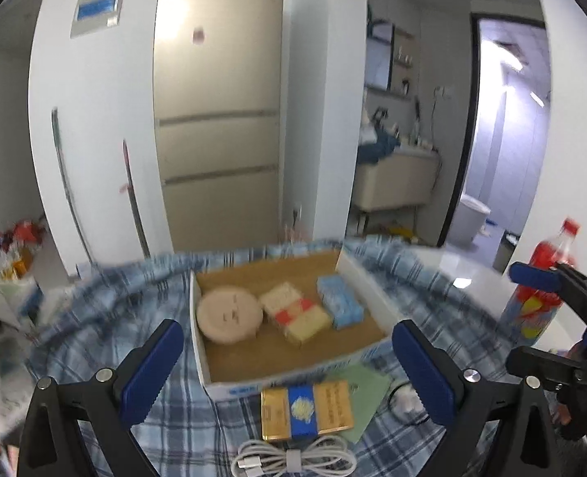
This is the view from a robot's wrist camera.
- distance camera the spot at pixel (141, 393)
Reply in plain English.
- I'd say 6.3 cm.
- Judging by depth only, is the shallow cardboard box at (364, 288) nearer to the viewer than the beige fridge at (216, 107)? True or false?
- True
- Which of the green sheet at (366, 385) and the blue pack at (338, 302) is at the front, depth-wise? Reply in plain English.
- It's the green sheet.
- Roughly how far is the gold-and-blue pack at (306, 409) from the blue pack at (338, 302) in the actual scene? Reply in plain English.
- Best guess: 16.0 cm.
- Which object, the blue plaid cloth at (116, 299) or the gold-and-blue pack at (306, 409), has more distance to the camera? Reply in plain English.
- The blue plaid cloth lies farther out.
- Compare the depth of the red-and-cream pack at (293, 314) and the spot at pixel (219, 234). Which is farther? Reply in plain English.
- the spot at pixel (219, 234)
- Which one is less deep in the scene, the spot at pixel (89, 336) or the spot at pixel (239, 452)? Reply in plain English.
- The spot at pixel (239, 452) is in front.
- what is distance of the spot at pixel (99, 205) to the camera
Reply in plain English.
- Depth: 125.2 cm.
